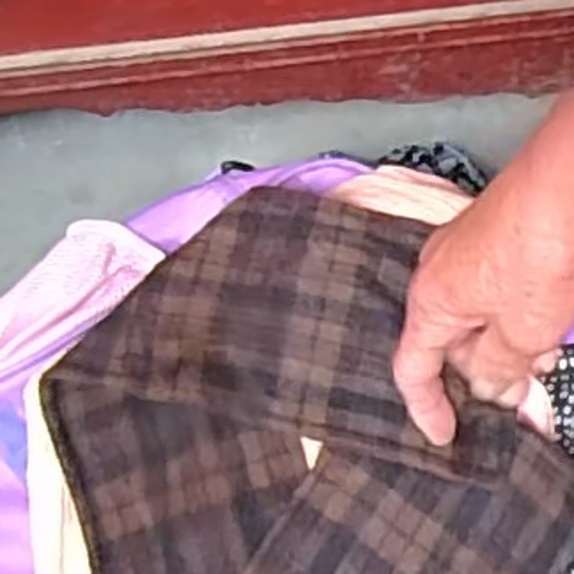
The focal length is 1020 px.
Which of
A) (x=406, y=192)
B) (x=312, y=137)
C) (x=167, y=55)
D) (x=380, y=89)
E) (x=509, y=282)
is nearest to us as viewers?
(x=509, y=282)

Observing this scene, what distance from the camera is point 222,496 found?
0.462 meters

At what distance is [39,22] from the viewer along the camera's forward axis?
1.958 feet

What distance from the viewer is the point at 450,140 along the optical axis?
2.933 feet

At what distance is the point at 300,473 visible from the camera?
46.4 cm

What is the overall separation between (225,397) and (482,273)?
0.443ft

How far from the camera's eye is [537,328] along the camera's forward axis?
39.4 centimetres

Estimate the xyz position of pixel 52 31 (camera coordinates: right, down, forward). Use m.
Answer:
(-0.141, -0.154, 0.605)

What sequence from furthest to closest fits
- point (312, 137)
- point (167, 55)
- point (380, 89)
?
point (312, 137) → point (380, 89) → point (167, 55)

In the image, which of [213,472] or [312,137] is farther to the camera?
[312,137]

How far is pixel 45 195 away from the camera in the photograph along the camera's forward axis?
0.881 metres

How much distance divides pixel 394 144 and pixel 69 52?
0.354 meters

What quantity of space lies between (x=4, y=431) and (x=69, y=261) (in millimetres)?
91

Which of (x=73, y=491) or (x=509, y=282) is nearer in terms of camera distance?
(x=509, y=282)

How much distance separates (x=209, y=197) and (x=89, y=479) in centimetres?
16.0

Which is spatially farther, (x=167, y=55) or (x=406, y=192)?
(x=167, y=55)

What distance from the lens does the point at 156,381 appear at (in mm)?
472

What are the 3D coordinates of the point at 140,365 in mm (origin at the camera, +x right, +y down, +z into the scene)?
(-66, 35, 474)

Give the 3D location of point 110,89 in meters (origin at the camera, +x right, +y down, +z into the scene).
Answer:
(-0.114, -0.129, 0.659)

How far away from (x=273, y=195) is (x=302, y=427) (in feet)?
0.381

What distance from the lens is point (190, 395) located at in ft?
1.517

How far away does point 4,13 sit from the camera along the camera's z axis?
586mm

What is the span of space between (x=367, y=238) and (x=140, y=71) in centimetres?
23.1
